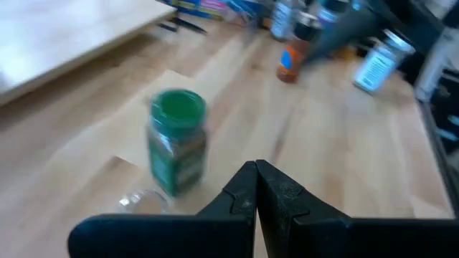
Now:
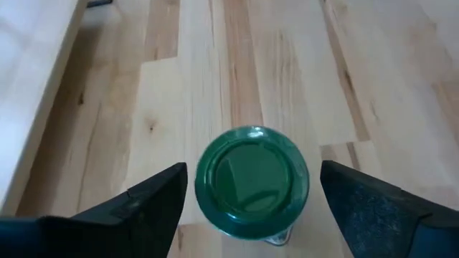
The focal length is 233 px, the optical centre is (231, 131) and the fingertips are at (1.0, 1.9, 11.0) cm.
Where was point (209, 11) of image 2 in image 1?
[227, 68]
